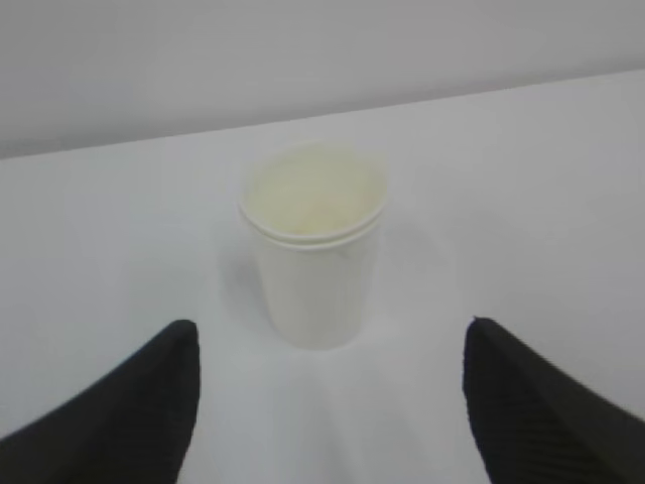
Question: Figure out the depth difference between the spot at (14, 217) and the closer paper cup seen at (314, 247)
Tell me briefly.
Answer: Around 138 mm, I think.

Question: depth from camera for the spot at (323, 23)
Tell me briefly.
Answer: I'd estimate 424 mm.

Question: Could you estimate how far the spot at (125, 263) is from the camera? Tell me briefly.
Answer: It's roughly 303 mm from the lens.

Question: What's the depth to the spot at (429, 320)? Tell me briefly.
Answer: 271 mm or so.

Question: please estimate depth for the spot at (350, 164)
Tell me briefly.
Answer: That's 244 mm.

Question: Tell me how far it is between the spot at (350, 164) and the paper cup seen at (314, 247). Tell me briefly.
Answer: Just about 63 mm.

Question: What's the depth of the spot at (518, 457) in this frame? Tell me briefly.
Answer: That's 85 mm.

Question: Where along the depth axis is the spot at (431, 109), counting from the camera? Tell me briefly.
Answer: Estimated at 466 mm.

